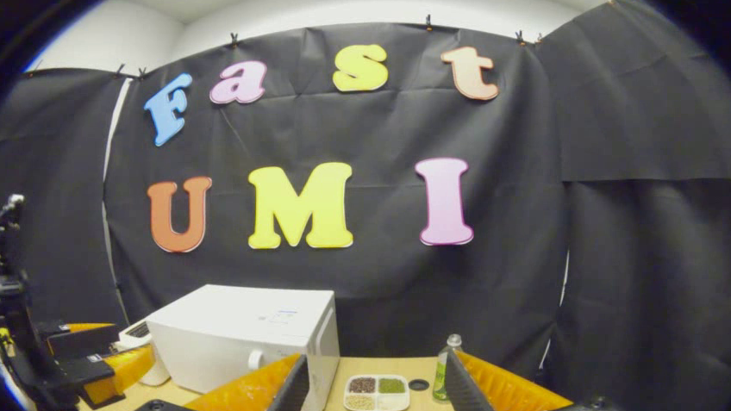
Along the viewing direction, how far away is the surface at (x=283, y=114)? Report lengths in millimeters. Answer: Close to 906 millimeters.
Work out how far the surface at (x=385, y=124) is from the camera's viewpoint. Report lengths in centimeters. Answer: Roughly 89.6 centimeters.
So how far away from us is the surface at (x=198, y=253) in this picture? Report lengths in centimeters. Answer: It's 87.4 centimeters away.
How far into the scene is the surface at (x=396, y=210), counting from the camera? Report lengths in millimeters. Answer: Looks like 866 millimeters.
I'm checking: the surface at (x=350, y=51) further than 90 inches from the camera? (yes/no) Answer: No.
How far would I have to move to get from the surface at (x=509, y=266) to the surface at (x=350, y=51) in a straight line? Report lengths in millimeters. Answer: It's about 1043 millimeters.
